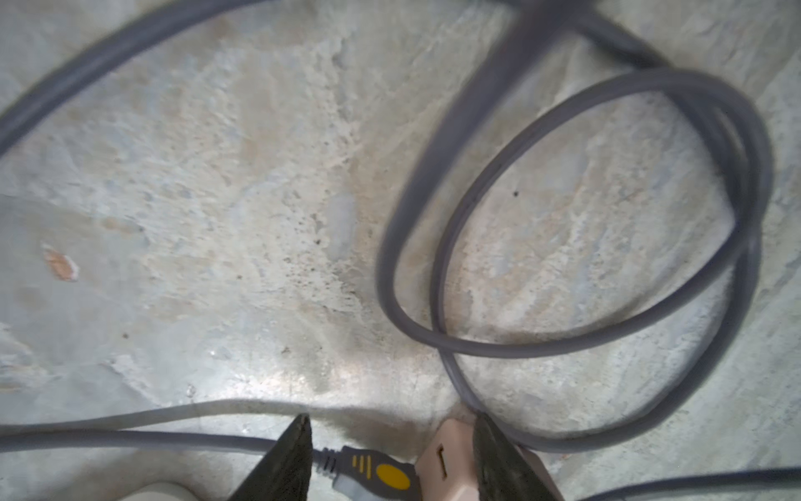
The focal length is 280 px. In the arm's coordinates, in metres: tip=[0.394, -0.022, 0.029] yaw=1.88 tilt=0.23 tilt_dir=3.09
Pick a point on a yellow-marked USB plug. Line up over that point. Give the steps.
Yellow-marked USB plug: at (380, 472)
Going straight down, the gripper lands at: (386, 393)
Gap right in the picture ≈ -0.003 m
Gap up in the picture ≈ -0.020 m
Picture right, in the arm's axes = (cos(yaw), sin(yaw)) = (cos(1.88), sin(1.88)) = (-0.304, 0.953)
Picture up, in the arm's axes = (-sin(yaw), cos(yaw)) = (-0.953, -0.304)
Move = gap right * picture right + gap up * picture up = -0.003 * (-0.304, 0.953) + (-0.020) * (-0.953, -0.304) = (0.020, 0.003) m
Target = tip + move = (0.394, -0.022) + (0.020, 0.003) = (0.414, -0.019) m
Length of the move = sqrt(0.020^2 + 0.003^2) = 0.02022 m
Already lined up (within 0.02 m)? 0.02022 >= 0.02, so no
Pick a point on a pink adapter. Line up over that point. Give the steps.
Pink adapter: at (451, 468)
Going straight down, the gripper lands at: (386, 393)
Gap right in the picture ≈ 0.021 m
Gap up in the picture ≈ -0.013 m
Picture right, in the arm's axes = (cos(yaw), sin(yaw)) = (cos(1.88), sin(1.88)) = (-0.304, 0.953)
Picture up, in the arm's axes = (-sin(yaw), cos(yaw)) = (-0.953, -0.304)
Move = gap right * picture right + gap up * picture up = 0.021 * (-0.304, 0.953) + (-0.013) * (-0.953, -0.304) = (0.006, 0.024) m
Target = tip + move = (0.394, -0.022) + (0.006, 0.024) = (0.400, 0.002) m
Length of the move = sqrt(0.006^2 + 0.024^2) = 0.025 m
Already lined up (within 0.02 m)? 0.025 >= 0.02, so no
